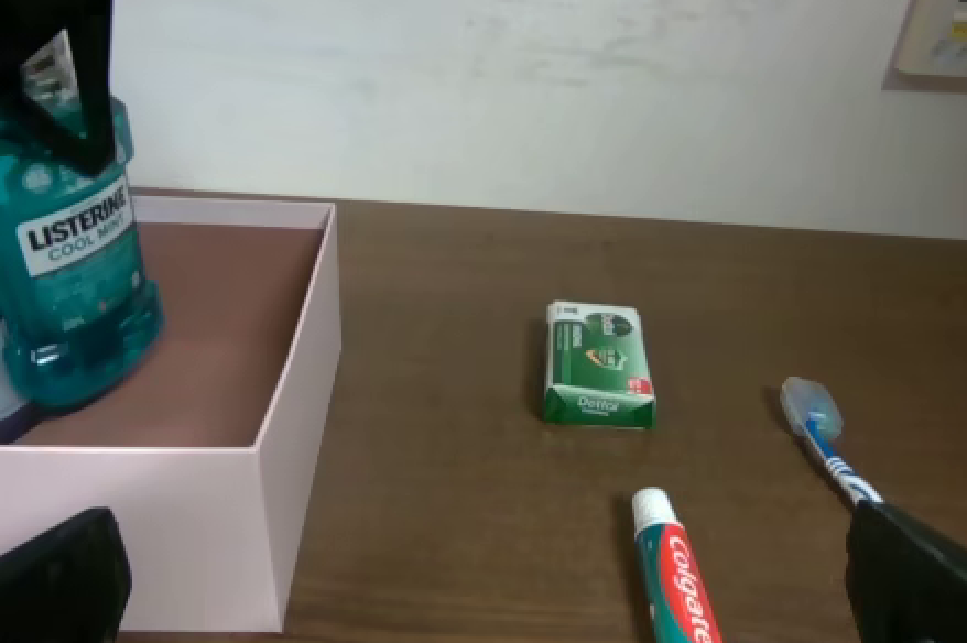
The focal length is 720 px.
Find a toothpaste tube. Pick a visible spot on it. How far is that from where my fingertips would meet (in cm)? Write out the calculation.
Where the fingertips would meet: pixel (467, 548), depth ≈ 9.5 cm
Toothpaste tube: pixel (683, 622), depth ≈ 25.7 cm
Forward = object depth − fingertip depth = 25.7 − 9.5 = 16.2 cm
Right of the fingertips ≈ 7.8 cm
Down from the fingertips ≈ 8.7 cm
Total distance = √(forward² + right² + down²) = √(16.2² + 7.8² + 8.7²) = 20.0 cm
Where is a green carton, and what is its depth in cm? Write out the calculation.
Position in the image: (595, 368)
Opposite edges: (548, 363), (647, 366)
Apparent size = √((647 − 548)² + (366 − 363)²) = 99 px
Actual size ≈ 5.3 cm
Distance = focal length × actual size ÷ apparent size = 720 × 5.3 ÷ 99 = 38.5 cm
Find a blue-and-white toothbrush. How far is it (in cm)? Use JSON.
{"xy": [811, 410], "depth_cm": 38.0}
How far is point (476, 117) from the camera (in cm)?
59.4
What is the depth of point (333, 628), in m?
0.266
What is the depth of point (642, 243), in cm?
58.4
